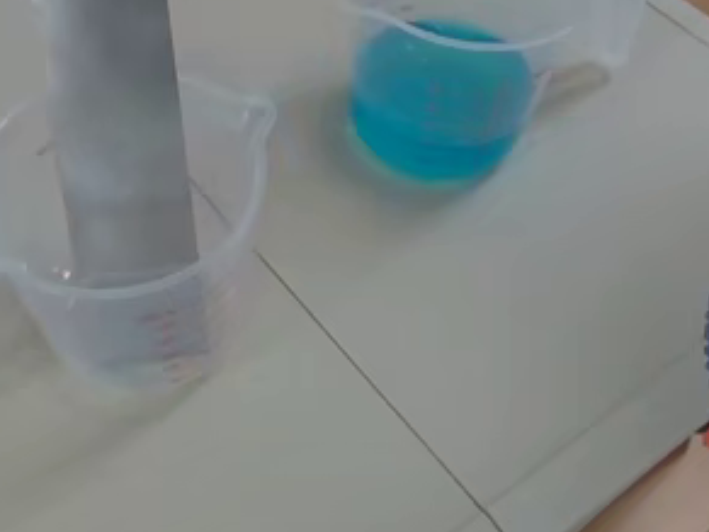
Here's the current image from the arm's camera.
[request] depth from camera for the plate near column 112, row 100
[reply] 12.3 inches.
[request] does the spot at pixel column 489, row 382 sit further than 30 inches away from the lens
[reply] No.
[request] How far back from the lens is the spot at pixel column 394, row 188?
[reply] 16.2 inches.
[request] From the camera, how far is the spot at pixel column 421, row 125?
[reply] 15.2 inches.
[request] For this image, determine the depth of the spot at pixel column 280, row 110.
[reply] 17.0 inches.
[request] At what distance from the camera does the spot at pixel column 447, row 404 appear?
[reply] 13.9 inches.
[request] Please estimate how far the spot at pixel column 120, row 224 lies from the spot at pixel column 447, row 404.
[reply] 5.3 inches.
